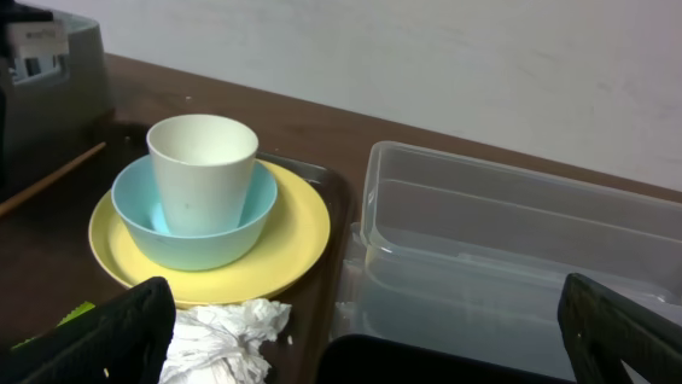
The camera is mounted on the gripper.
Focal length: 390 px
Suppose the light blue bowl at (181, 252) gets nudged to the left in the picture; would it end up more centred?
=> no
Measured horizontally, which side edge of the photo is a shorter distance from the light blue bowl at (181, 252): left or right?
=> left
